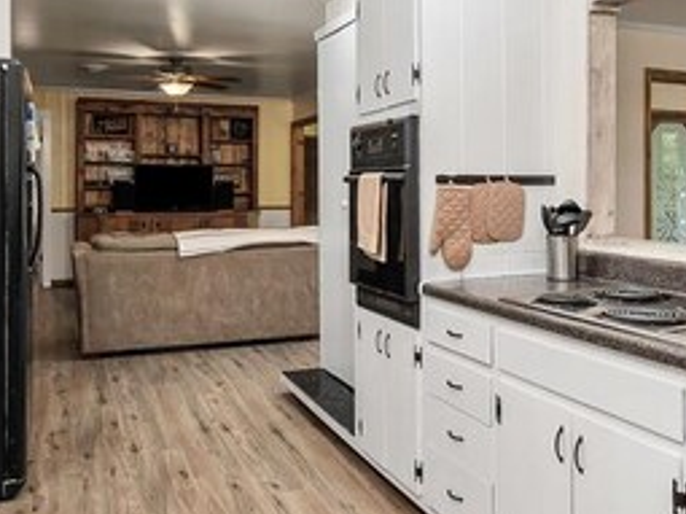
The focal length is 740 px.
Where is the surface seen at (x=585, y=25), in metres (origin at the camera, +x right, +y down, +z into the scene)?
(0.96, -0.91, 2.78)

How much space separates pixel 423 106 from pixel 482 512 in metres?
1.42

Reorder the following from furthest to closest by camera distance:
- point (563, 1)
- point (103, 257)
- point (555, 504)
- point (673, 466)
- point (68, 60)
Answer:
point (68, 60), point (103, 257), point (563, 1), point (555, 504), point (673, 466)

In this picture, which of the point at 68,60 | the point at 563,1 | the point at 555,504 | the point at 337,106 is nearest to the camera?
the point at 555,504

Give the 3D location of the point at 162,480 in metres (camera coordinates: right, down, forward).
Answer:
(-0.75, 0.93, 3.27)

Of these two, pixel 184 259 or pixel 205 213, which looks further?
pixel 205 213

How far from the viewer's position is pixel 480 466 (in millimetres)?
2370

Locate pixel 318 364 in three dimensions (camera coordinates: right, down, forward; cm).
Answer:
(-14, 70, 502)

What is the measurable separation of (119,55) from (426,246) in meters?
5.20

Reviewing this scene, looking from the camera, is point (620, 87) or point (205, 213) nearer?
point (620, 87)

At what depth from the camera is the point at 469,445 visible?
242cm

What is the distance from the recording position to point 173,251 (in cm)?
546

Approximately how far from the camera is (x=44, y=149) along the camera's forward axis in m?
8.57

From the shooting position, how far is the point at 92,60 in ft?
23.7

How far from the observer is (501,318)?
7.35ft

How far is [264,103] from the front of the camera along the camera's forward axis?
387 inches

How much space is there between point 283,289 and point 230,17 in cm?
208

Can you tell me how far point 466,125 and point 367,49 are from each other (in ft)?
2.06

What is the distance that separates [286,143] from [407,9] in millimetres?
7301

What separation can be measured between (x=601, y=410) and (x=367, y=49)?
6.23ft

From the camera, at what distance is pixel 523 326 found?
2136mm

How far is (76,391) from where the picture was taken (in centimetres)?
462

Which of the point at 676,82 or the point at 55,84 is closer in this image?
the point at 676,82
